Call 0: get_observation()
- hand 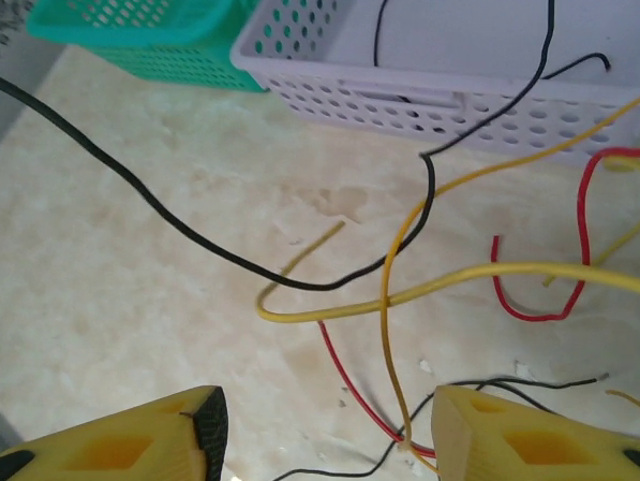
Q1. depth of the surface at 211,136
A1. Estimated at 39.5 cm.

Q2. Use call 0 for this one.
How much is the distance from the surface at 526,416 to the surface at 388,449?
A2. approx 18.1 cm

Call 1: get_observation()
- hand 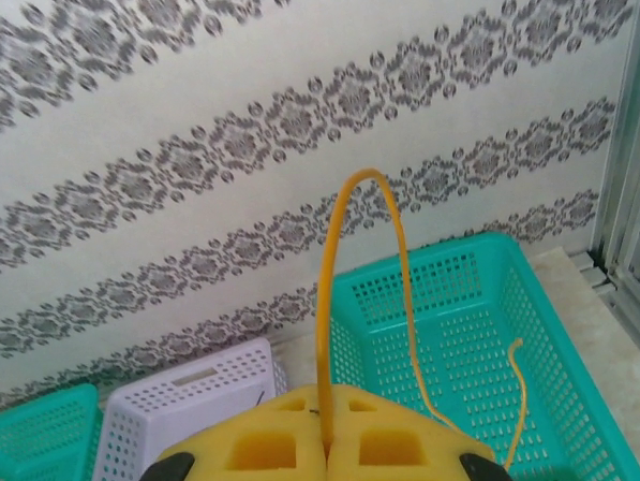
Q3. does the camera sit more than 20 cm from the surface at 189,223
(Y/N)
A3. Y

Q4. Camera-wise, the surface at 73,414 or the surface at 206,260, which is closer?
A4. The surface at 206,260 sits closer.

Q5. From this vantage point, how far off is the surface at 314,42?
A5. It's roughly 36.2 cm from the lens.

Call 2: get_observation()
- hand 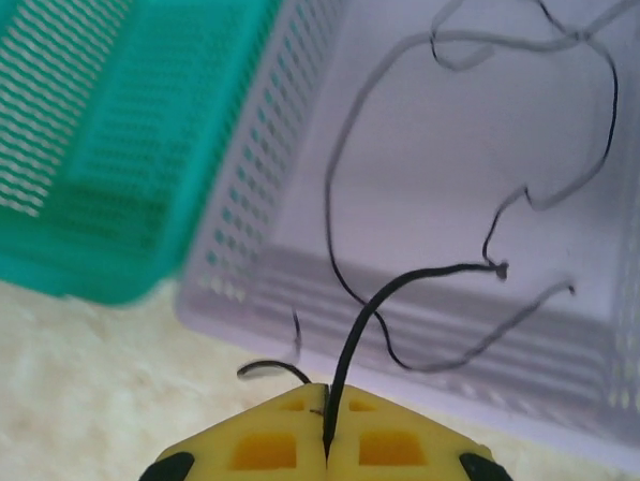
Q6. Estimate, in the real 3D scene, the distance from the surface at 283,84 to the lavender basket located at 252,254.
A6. It's about 12.6 cm.

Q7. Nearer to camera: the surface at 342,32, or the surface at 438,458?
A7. The surface at 438,458, I think.

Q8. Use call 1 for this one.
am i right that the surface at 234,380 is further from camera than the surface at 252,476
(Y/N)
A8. Y

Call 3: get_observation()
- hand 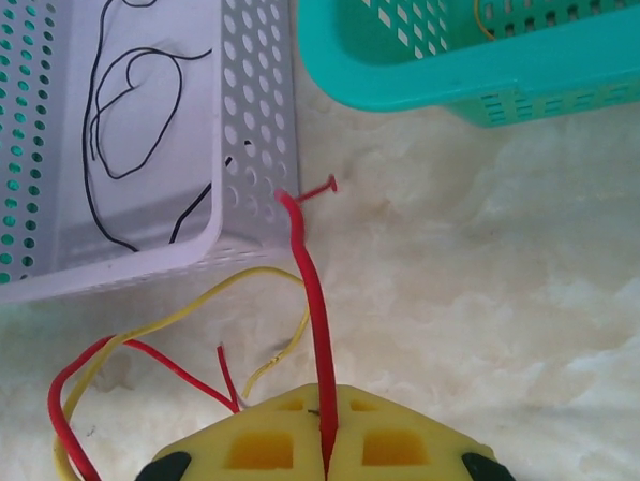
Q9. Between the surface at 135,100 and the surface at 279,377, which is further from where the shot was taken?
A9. The surface at 135,100.

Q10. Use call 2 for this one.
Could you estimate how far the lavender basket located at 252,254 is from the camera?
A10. I'd estimate 31.3 cm.

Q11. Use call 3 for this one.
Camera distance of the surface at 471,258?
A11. It's about 19.8 cm away.

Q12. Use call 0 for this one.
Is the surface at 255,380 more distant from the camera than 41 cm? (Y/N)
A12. N

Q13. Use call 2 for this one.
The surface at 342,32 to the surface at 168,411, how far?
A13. Around 34.5 cm.

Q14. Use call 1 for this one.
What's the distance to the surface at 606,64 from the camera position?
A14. I'd say 41.0 cm.

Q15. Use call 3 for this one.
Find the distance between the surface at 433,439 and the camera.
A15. Around 6.6 cm.

